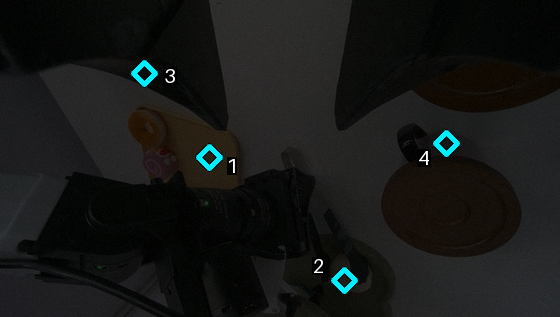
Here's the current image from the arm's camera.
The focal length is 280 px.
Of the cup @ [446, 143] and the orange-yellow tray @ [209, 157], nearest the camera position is the cup.
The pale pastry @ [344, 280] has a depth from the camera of 459 millimetres.
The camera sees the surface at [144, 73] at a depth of 75 millimetres.
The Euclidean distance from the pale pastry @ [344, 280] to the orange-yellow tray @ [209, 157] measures 307 millimetres.
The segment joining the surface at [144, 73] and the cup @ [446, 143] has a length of 313 millimetres.
